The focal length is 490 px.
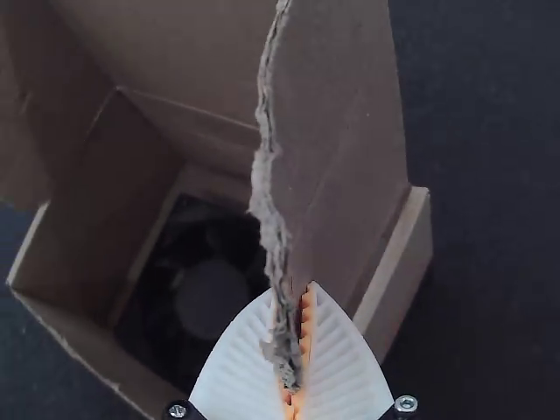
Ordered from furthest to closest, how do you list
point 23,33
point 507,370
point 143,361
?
point 143,361 → point 507,370 → point 23,33

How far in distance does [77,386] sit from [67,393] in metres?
0.01

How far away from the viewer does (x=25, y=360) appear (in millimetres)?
293

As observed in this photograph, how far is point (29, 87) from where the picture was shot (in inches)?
7.61

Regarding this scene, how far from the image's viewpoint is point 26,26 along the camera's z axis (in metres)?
0.17

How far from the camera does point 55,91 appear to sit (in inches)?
8.15

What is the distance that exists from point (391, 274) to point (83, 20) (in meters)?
0.17

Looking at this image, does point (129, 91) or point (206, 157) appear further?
point (206, 157)

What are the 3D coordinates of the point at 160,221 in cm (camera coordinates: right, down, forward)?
(-8.1, 0.1, 30.4)

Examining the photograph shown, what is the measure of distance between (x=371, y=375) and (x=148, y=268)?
0.666 feet

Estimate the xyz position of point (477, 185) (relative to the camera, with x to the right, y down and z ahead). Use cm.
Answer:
(11.0, -2.1, 26.0)

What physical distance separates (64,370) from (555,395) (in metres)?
0.31

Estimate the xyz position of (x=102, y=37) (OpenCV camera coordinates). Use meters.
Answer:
(-0.084, -0.084, 0.190)

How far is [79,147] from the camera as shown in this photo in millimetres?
234

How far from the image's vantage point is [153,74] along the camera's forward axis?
8.14 inches

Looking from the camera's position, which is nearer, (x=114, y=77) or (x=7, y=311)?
(x=114, y=77)

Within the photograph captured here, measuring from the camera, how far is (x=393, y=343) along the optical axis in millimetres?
240

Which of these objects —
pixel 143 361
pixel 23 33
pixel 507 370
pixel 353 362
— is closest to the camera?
pixel 353 362

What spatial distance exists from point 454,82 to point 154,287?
0.755ft

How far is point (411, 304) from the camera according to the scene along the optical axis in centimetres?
24.5

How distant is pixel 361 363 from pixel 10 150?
19.1 cm

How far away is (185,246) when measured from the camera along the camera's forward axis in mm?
281

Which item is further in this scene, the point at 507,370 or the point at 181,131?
the point at 181,131
